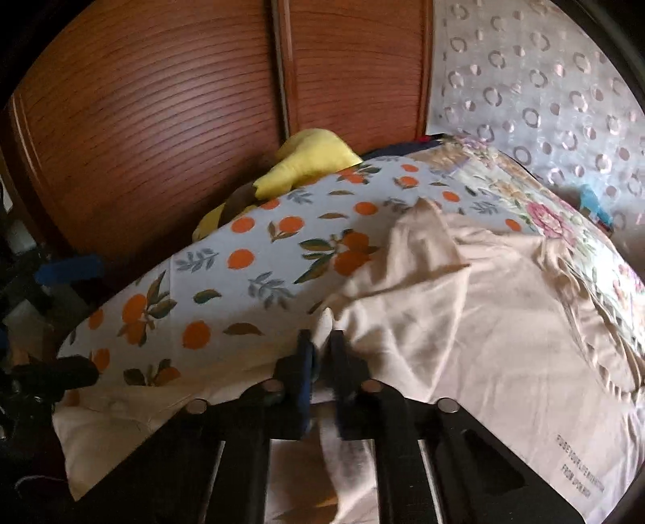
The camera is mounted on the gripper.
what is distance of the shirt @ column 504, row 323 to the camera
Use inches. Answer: 4.9in from the camera.
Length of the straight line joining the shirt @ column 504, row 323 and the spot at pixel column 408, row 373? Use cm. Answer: That's roughly 8.0cm.
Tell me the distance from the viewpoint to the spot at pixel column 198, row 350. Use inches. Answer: 5.2in.
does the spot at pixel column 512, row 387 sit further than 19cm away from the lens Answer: Nope.
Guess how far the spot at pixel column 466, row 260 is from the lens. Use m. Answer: Maybe 0.145m.
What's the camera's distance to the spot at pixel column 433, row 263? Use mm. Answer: 146mm from the camera.
